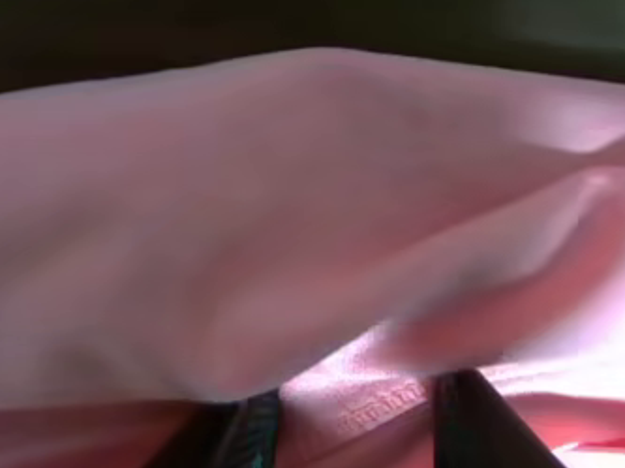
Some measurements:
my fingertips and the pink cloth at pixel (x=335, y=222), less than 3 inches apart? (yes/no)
Yes.
